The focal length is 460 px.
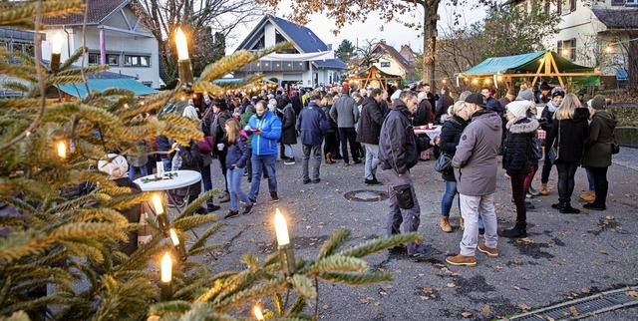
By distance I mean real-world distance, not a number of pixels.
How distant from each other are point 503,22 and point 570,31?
836 cm

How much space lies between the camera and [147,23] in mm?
30094

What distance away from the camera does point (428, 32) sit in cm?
1711

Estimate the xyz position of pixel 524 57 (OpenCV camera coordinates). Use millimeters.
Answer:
(6148, -3082, 13789)

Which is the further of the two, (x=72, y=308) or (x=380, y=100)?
(x=380, y=100)

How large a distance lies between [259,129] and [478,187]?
4.26 m

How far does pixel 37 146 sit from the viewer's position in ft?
3.59

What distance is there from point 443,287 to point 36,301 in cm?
419

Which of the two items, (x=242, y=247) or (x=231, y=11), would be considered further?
(x=231, y=11)

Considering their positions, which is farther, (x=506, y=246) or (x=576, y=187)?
(x=576, y=187)

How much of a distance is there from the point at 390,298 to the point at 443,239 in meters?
1.91

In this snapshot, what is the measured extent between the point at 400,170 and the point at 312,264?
4193 mm

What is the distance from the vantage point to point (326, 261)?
125 cm

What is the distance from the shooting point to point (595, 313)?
4297mm

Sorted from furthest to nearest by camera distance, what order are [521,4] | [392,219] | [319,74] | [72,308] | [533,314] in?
1. [319,74]
2. [521,4]
3. [392,219]
4. [533,314]
5. [72,308]

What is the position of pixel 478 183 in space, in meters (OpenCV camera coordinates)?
(1.81, 0.26, 5.22)

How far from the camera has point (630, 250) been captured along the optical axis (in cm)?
577

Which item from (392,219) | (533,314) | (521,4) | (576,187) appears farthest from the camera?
(521,4)

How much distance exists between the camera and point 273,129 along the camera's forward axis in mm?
8297

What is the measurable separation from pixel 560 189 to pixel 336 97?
756cm

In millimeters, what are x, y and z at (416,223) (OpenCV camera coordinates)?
(1162, 757, 5520)

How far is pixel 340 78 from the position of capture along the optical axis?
5700 cm

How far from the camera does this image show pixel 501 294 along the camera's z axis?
4.73 meters
